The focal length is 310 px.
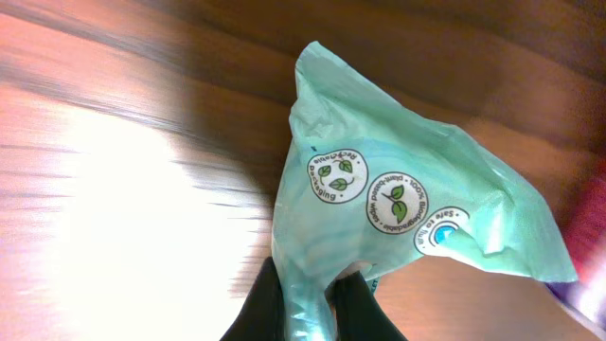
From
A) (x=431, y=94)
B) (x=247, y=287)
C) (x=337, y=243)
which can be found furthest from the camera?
(x=247, y=287)

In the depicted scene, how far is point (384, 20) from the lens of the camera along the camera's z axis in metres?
0.087

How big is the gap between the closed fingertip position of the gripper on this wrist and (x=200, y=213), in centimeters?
3.9

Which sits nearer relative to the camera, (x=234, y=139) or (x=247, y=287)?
(x=234, y=139)

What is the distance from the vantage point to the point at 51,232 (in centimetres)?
9.5

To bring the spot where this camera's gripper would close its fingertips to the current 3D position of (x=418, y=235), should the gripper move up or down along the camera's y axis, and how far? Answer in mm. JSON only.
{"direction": "up", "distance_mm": 17}

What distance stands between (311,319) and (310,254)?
0.015 m

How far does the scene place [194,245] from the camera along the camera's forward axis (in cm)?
10.7

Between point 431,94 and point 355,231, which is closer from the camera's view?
point 355,231

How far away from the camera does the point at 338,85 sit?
8.2 cm

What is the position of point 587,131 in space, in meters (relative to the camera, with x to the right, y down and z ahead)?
(0.112, -0.015, 0.119)

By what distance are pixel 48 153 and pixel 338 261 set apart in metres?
0.085

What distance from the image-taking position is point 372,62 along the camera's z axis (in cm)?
9.2

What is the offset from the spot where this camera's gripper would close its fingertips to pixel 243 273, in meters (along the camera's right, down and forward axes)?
(-0.021, 0.005, 0.022)

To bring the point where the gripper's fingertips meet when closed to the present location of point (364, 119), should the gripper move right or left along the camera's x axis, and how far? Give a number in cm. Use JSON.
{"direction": "right", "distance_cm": 1.7}

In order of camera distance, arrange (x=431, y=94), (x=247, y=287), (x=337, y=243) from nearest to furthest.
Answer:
(x=337, y=243)
(x=431, y=94)
(x=247, y=287)

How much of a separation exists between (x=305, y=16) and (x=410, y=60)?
0.114 feet

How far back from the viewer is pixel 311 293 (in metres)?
0.074

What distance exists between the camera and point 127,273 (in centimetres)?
10.7

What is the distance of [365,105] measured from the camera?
0.272ft

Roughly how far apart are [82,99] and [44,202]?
0.115 ft

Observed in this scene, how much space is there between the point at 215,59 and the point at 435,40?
0.213 feet

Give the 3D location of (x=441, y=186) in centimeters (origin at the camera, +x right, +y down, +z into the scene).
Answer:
(3.9, 0.5, 8.4)

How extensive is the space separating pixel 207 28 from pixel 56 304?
4.23 inches

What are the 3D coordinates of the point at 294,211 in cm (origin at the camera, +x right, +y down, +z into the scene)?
(-0.1, 1.1, 7.9)

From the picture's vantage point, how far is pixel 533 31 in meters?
0.097
